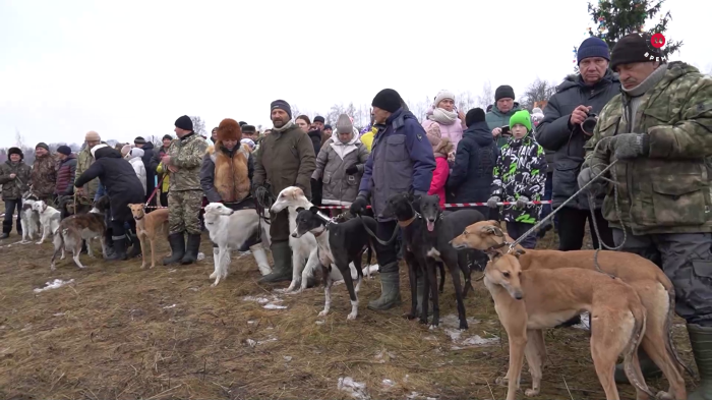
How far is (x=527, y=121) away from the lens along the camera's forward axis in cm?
554

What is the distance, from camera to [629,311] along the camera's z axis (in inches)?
106

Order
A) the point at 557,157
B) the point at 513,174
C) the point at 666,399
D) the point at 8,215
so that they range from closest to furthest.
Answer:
the point at 666,399
the point at 557,157
the point at 513,174
the point at 8,215

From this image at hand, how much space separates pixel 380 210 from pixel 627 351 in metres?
2.93

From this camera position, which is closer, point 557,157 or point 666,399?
point 666,399

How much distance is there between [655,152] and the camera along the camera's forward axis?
2.87 meters

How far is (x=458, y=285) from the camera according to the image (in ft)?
15.2

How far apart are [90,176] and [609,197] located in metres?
9.05

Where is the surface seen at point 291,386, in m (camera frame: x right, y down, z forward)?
(-0.50, 1.44, 3.51)

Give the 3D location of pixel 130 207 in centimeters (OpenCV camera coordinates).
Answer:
(-429, 14, 862)

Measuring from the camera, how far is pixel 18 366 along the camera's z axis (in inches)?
163

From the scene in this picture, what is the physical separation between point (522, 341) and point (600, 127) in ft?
5.74

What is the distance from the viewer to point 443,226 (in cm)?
480

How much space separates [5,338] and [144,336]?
5.74ft

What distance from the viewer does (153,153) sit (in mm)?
12930

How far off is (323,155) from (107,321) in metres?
3.78

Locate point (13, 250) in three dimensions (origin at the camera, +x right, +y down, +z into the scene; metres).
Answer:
(-8.54, 1.27, 11.30)

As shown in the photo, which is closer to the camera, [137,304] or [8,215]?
[137,304]

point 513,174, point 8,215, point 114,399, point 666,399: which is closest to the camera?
point 666,399

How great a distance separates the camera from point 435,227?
183 inches

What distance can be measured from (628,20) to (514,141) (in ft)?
38.6

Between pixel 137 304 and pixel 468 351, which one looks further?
pixel 137 304

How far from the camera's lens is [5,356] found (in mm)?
4410
